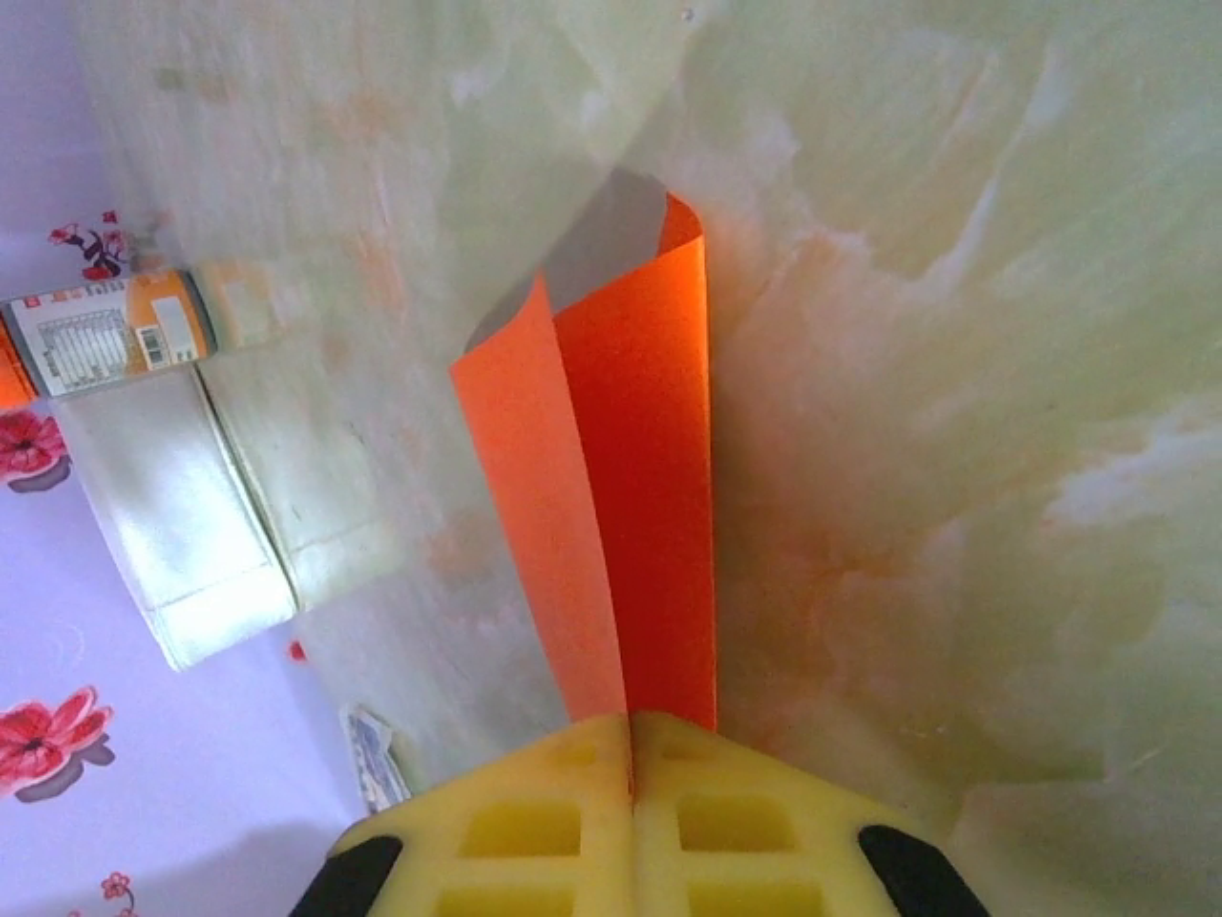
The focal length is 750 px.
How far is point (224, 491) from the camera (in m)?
0.544
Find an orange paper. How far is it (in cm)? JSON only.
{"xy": [583, 400], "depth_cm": 10.5}
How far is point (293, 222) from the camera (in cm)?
22.4
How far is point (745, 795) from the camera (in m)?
0.071
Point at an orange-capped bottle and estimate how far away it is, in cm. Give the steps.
Position in the image: (90, 335)
Edge pixels: (86, 285), (110, 382)
Span in pixels = √((110 − 86)² + (382 − 285)²) = 100 px
Physical span ≈ 5.2 cm
Depth = focal length × physical span / span in pixels = 750 × 5.2 / 100 = 39.0 cm
